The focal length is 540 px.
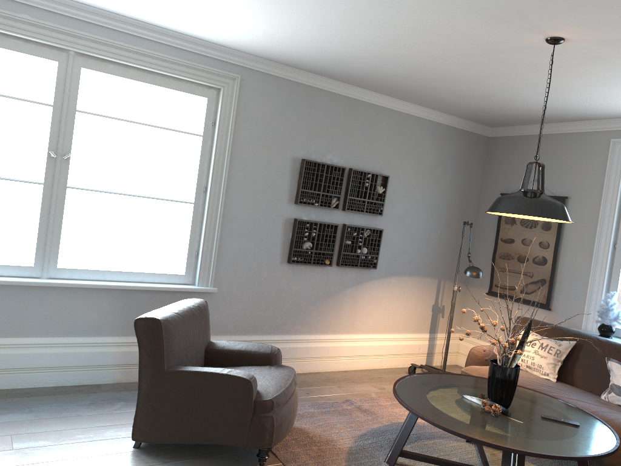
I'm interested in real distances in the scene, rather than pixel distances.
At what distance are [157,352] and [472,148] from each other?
170 inches

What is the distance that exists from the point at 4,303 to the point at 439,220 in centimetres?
420

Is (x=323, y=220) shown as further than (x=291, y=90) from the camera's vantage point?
Yes

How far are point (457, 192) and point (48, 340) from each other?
430cm

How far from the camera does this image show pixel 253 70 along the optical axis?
4562 mm

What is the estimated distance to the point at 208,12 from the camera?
11.7ft

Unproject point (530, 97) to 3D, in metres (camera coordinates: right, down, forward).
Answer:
(1.88, -1.12, 4.60)

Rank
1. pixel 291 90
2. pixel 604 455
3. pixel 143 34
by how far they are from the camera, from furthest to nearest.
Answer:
pixel 291 90 > pixel 143 34 > pixel 604 455

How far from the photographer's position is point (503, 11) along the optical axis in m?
2.92

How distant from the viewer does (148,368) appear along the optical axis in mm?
3109

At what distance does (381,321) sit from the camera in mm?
5601

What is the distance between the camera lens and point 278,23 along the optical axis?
3.61 meters

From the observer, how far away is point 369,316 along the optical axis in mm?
5506

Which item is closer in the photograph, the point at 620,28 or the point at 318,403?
the point at 620,28

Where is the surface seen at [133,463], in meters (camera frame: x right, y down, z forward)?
(-0.98, 1.30, 2.99)

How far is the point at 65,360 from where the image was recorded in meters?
3.96

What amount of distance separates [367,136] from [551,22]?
243cm

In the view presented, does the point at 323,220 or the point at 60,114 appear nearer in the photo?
the point at 60,114

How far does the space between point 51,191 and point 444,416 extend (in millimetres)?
3053

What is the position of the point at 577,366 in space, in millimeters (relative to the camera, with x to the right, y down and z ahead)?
(2178, 1116, 4395)

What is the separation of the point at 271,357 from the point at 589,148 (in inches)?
145

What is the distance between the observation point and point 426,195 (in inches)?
227

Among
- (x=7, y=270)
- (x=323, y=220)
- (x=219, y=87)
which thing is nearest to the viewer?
(x=7, y=270)
